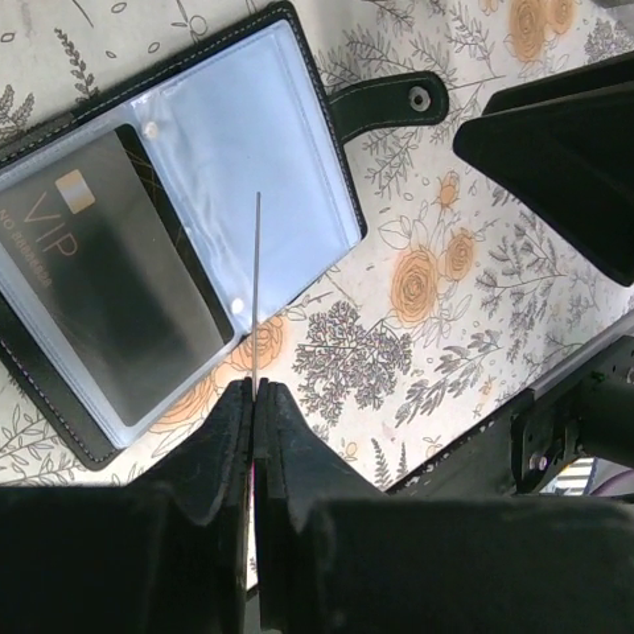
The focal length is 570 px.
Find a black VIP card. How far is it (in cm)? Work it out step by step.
Pixel: (86, 225)
Edges: (54, 164), (177, 384)
Apparent size = √((177 - 54)² + (384 - 164)²) = 252 px
Physical size ≈ 8.3 cm
Distance = focal length × physical size / apparent size = 570 × 8.3 / 252 = 18.8 cm
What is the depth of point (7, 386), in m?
0.18
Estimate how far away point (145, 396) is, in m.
0.20
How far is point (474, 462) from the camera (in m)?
0.37
